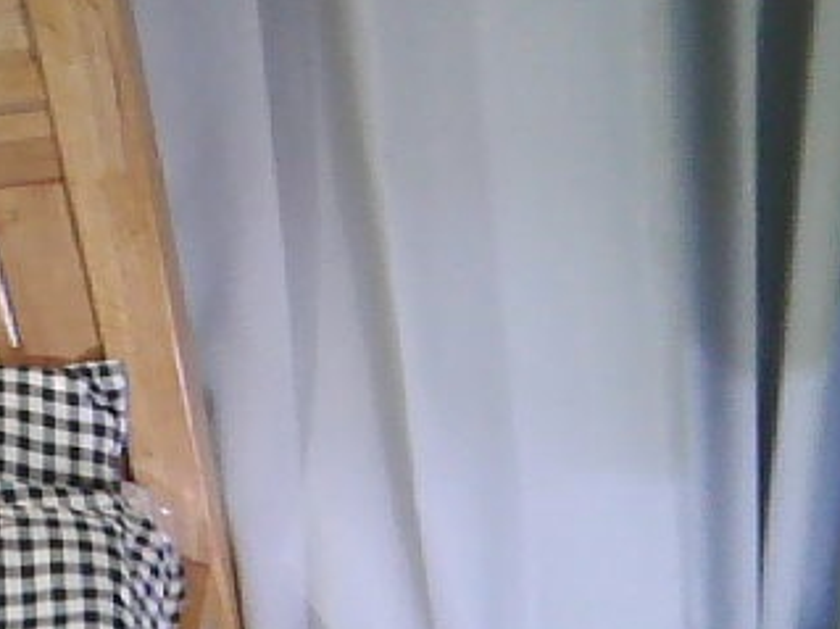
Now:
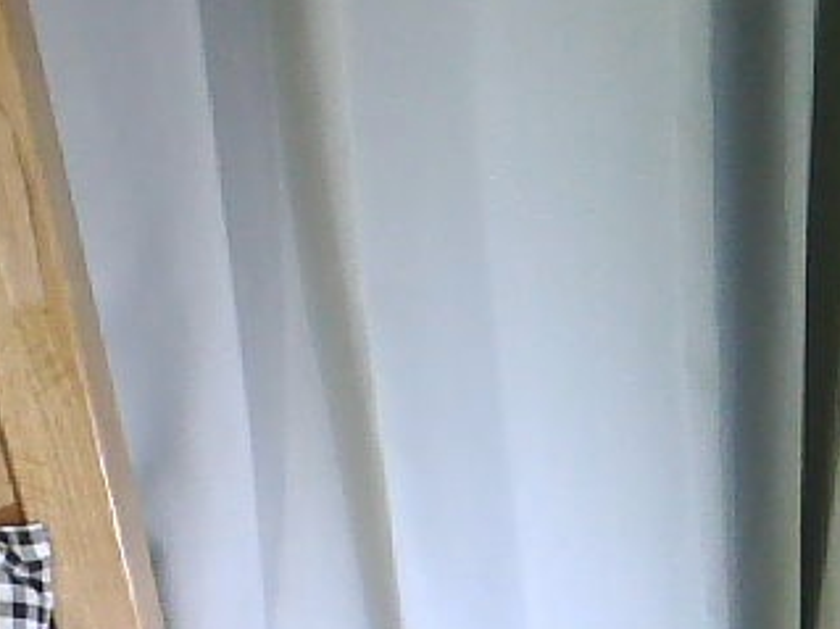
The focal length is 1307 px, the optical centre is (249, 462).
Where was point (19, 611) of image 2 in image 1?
[99, 431]
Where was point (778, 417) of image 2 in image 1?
[735, 295]
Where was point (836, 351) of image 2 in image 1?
[785, 239]
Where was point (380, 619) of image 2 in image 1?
[394, 455]
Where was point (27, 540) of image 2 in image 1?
[106, 373]
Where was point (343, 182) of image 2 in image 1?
[367, 76]
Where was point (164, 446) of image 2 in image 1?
[217, 309]
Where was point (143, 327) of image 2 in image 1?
[201, 208]
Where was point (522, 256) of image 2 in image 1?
[515, 145]
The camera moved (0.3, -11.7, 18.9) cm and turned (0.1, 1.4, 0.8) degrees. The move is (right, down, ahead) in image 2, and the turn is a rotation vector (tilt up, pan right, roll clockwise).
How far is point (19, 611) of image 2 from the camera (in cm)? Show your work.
In image 1: (99, 431)
Lens distortion: small
With the camera's turn undone = (99, 431) rotated by (-0.1, -1.4, -0.8) degrees = (66, 436)
Shift in y = 436 - 611 = -175 px
Pixels from centre = 436 - 462 = -26 px
Depth = (focal length * move down - pixels from centre * move ahead) / shift = (1307 * (-11.7) - (-26) * 18.9) / (-175) = (-15291.9 - (-491.4)) / (-175) = -14800.5 / (-175) = 84.6 cm
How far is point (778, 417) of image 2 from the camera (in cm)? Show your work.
In image 1: (735, 295)
Lens distortion: small
With the camera's turn undone = (735, 295) rotated by (-0.1, -1.4, -0.8) degrees = (697, 292)
Shift in y = 292 - 417 = -125 px
Pixels from centre = 292 - 462 = -170 px
Depth = (focal length * move down - pixels from centre * move ahead) / shift = (1307 * (-11.7) - (-170) * 18.9) / (-125) = (-15291.9 - (-3213)) / (-125) = -12078.9 / (-125) = 96.6 cm
